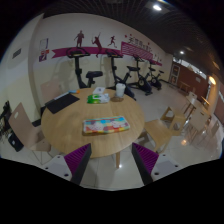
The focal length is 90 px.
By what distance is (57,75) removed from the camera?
1.72 m

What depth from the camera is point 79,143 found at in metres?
0.44

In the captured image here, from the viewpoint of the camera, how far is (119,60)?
107.06 inches

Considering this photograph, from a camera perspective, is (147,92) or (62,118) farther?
(147,92)

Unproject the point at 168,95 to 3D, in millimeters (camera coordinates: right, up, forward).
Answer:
(2735, 787, 3561)

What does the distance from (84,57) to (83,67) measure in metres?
0.29

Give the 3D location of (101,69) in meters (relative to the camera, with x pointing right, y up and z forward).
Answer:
(-0.331, 1.313, 2.492)

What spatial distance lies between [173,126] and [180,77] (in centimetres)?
613.2

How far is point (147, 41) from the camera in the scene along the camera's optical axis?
119.73 inches

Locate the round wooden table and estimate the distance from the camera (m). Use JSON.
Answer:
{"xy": [70, 128], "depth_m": 0.519}

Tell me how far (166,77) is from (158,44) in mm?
3169

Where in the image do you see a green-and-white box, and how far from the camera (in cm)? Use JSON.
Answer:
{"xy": [97, 97], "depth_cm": 80.8}

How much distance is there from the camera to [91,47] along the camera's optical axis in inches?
73.55

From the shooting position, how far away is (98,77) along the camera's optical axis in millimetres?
2593

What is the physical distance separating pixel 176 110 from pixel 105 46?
2.60 m

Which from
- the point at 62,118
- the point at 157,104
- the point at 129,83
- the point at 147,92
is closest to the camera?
the point at 62,118

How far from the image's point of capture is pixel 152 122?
3.889 ft

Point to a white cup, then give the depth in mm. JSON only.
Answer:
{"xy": [120, 90], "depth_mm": 826}

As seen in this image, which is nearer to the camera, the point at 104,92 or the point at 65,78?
the point at 104,92

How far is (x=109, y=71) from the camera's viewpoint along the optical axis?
8.904ft
